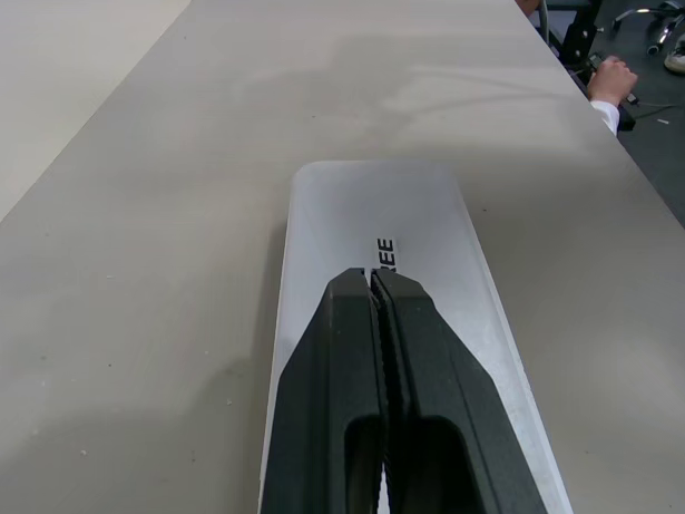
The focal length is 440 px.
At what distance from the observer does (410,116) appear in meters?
0.316

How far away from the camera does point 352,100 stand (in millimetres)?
333

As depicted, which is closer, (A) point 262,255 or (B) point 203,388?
(B) point 203,388

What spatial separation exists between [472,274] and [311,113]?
0.210 metres

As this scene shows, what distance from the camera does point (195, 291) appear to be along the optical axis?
0.193 m

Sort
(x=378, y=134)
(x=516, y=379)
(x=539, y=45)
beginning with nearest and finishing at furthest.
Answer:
(x=516, y=379)
(x=378, y=134)
(x=539, y=45)

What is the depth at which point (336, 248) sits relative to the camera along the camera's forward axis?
0.161m

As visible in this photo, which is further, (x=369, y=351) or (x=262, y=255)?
(x=262, y=255)

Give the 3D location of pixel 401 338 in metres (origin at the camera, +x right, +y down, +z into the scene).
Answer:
(0.009, 0.013, 0.069)

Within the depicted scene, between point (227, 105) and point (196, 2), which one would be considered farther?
point (196, 2)

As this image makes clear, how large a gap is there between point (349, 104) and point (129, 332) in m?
0.230

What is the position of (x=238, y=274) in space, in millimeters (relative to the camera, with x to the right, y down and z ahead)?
(-47, 8, 200)

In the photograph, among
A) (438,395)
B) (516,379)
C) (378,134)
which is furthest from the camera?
(378,134)

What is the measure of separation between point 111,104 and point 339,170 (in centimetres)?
23.8

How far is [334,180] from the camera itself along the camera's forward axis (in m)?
0.189

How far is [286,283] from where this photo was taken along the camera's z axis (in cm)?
15.4

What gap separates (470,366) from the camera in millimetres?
66

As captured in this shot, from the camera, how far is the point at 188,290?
0.194m

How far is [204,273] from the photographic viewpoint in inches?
7.92

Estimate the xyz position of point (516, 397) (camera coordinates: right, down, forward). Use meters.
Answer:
(0.049, 0.040, 0.125)

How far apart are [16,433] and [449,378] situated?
0.525 feet

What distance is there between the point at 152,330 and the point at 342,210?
9.2 cm

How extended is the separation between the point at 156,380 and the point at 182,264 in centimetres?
6.1
